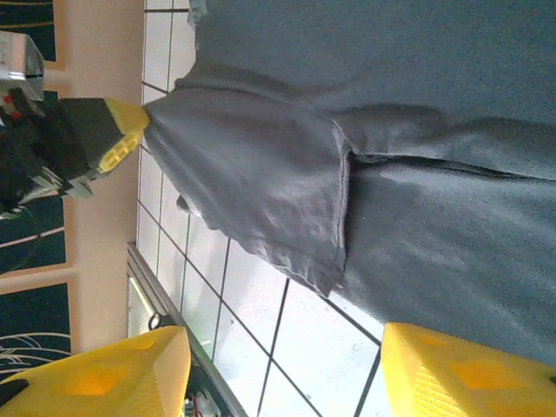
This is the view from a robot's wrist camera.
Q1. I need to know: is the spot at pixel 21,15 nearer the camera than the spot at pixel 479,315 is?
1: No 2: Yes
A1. 1: No

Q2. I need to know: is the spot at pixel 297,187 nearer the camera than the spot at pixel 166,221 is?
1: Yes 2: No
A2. 1: Yes

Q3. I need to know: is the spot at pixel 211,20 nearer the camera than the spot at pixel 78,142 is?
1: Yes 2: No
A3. 2: No

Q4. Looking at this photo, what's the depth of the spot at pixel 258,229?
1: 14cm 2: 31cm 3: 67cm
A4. 2: 31cm

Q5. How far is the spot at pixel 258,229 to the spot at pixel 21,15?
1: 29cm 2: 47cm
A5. 2: 47cm

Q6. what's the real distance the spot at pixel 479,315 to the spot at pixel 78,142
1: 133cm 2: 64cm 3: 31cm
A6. 3: 31cm

